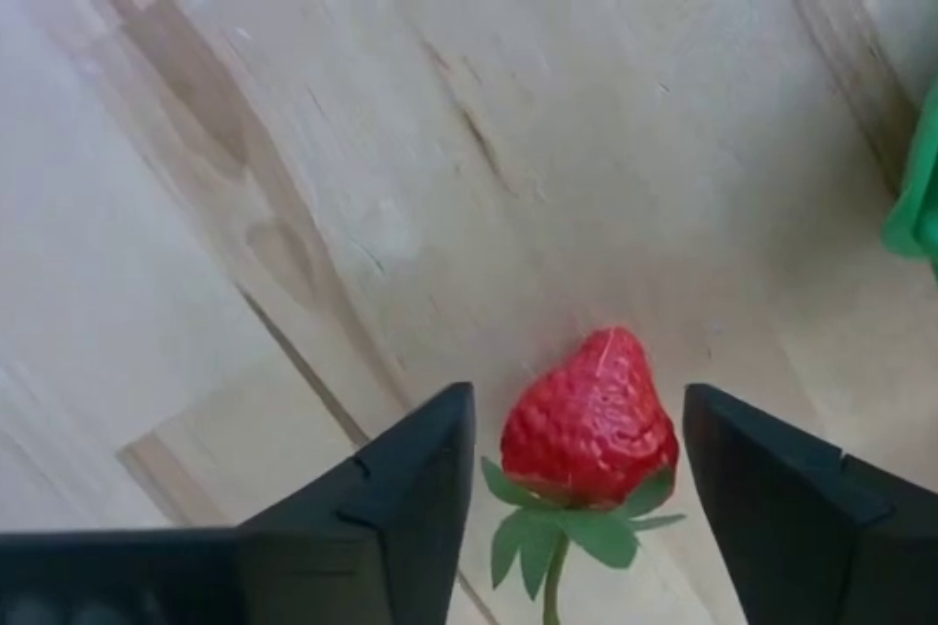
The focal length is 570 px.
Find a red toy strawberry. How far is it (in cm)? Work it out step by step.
Pixel: (584, 476)
Opposite edges: (517, 403), (637, 545)
Span in pixels = sqrt((637 - 517)**2 + (545 - 403)**2) = 186 px
True span ~ 3.2 cm
Depth = focal length * true span / span in pixels = 570 * 3.2 / 186 = 9.8 cm
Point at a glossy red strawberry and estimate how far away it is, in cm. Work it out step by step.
Pixel: (587, 436)
Opposite edges: (508, 475), (654, 390)
Span in pixels = sqrt((654 - 508)**2 + (475 - 390)**2) = 169 px
True span ~ 2.9 cm
Depth = focal length * true span / span in pixels = 570 * 2.9 / 169 = 9.8 cm
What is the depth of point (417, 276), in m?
0.113
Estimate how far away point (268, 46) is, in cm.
10.3
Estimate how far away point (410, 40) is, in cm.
10.4
